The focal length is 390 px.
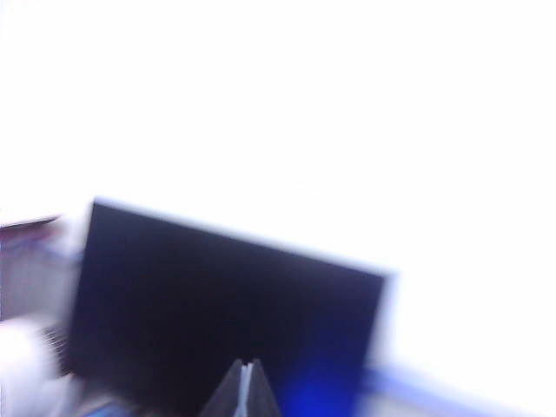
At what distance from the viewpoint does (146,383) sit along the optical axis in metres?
0.63

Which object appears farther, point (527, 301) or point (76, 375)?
point (76, 375)

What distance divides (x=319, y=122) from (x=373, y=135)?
8.3 centimetres

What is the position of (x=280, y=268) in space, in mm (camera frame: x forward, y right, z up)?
(529, -4, -81)

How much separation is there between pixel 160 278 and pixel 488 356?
477 millimetres

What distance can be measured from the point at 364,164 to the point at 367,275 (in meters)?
0.17

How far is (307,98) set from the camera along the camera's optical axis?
59.6 centimetres

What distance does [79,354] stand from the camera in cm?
66.5

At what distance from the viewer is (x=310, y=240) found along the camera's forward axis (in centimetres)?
60.8

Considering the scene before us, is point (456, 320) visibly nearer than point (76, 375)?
Yes

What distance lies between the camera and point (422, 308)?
562 millimetres

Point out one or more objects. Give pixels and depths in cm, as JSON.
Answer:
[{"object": "big black monitor", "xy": [226, 321], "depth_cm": 56.7}]

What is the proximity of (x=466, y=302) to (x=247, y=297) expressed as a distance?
30.1 centimetres

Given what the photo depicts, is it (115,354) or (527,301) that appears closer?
(527,301)

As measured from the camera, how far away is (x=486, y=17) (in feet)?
1.66

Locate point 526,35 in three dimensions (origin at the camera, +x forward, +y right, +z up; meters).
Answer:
(0.493, 0.304, 0.215)

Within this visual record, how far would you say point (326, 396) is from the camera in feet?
1.72

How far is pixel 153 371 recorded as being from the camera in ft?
2.04
